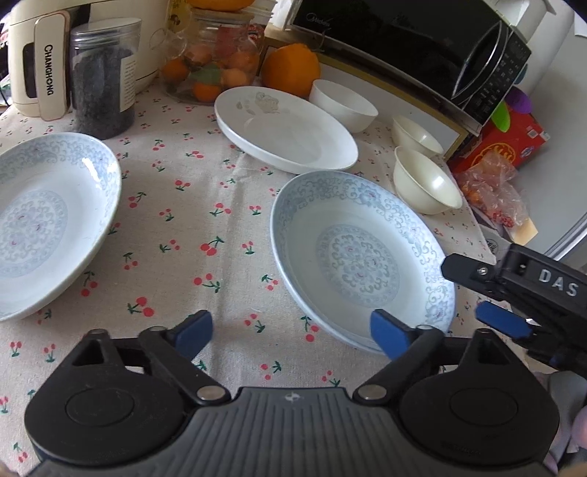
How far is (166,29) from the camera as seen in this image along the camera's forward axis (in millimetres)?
210

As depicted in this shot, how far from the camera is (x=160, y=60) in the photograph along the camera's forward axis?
257 millimetres

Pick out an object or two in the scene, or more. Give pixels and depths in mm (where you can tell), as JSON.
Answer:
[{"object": "black microwave", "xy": [422, 40], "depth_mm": 328}, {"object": "blue-patterned plate", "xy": [360, 257], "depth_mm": 225}, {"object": "white bowl", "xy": [345, 105]}, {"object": "white plate", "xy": [286, 132], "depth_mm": 316}, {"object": "rice cooker", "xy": [40, 59]}, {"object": "dark jar", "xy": [103, 77], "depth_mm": 165}]

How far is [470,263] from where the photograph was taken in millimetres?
127

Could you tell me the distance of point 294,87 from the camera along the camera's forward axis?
1.182ft

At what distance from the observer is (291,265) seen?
0.194 meters

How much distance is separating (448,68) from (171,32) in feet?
1.524

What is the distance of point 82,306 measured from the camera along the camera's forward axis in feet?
0.424

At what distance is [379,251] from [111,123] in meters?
0.290

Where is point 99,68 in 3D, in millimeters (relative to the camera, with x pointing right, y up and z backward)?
(-169, 160, -155)

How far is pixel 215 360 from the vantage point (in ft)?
0.475

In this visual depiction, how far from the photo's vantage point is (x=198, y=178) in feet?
0.729

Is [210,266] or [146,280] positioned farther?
[210,266]

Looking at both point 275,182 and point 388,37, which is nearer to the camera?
point 275,182

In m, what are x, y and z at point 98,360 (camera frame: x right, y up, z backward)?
(-0.070, -0.040, -0.074)

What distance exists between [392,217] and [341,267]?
9.6cm

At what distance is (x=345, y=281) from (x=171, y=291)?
12.6cm

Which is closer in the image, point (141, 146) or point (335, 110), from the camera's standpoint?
point (141, 146)
